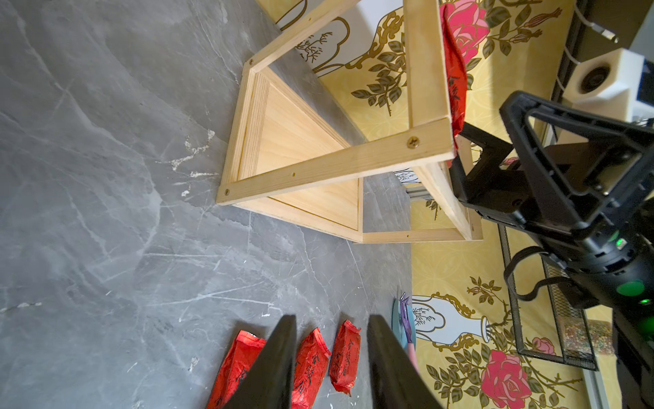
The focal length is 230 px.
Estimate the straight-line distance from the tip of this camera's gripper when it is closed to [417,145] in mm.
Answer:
99

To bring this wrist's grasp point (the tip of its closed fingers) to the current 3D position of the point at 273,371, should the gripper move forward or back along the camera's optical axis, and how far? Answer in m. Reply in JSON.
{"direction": "back", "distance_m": 0.031}

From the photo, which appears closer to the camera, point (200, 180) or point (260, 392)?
point (260, 392)

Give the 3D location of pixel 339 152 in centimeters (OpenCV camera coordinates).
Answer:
(0.8, -3.0, 16.2)

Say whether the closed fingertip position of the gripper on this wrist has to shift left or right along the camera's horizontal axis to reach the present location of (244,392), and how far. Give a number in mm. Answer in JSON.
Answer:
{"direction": "left", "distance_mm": 22}

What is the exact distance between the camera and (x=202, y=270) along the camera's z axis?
229 millimetres

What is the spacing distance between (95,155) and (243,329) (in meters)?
0.20

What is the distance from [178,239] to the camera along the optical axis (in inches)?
8.45

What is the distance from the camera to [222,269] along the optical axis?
0.806ft

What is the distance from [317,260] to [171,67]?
301mm

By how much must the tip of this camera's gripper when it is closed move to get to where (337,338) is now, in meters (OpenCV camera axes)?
(0.015, 0.175, 0.295)

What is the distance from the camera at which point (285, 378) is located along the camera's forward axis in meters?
0.07

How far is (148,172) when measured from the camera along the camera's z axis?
201 mm

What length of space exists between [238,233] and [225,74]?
0.18 metres

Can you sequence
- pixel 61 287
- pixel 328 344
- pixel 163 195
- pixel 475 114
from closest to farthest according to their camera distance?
pixel 61 287 < pixel 163 195 < pixel 328 344 < pixel 475 114

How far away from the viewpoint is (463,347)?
2.286 feet

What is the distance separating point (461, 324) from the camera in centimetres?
71.8

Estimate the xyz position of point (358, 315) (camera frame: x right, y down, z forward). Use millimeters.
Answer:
(61, 223, 465)

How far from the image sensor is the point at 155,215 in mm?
201

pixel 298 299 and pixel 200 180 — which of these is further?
pixel 298 299

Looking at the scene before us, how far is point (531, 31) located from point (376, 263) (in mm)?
497

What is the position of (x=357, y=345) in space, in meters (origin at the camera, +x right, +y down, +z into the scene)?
(0.051, 0.244, 0.404)

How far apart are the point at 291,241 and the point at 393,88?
377mm

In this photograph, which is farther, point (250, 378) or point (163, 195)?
point (163, 195)

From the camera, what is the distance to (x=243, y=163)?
256 mm

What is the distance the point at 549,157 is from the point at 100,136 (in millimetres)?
317

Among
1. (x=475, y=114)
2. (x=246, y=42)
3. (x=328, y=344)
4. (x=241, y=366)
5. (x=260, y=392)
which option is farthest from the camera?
(x=475, y=114)
